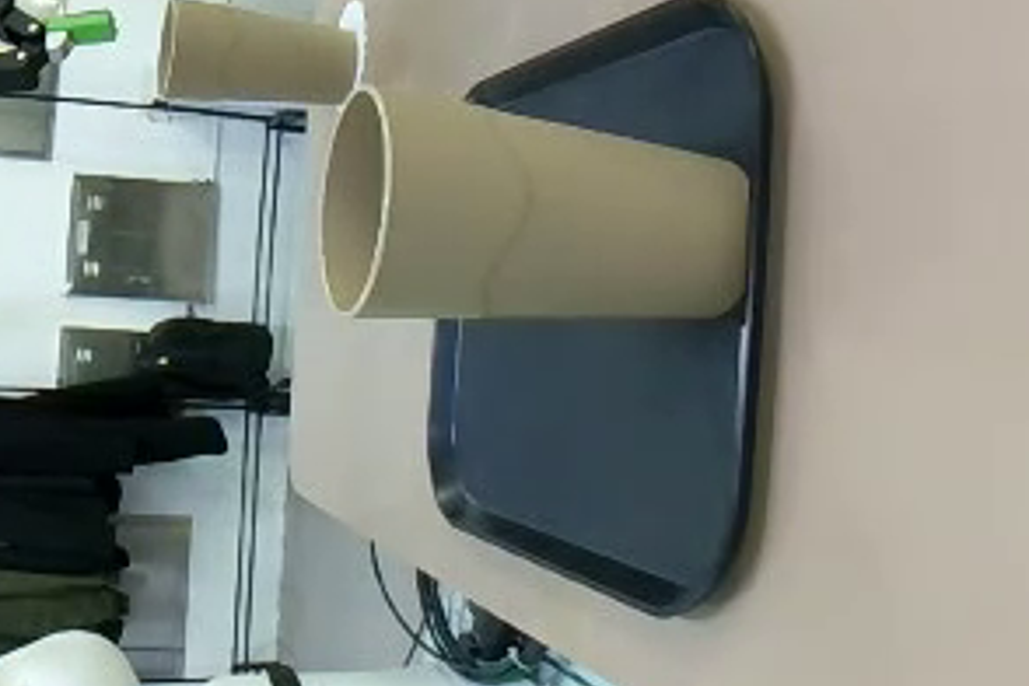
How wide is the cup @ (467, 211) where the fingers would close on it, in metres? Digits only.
0.072
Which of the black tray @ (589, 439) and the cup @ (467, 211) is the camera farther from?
black tray
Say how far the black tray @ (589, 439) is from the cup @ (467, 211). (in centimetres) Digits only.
21.4
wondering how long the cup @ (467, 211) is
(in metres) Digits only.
0.168
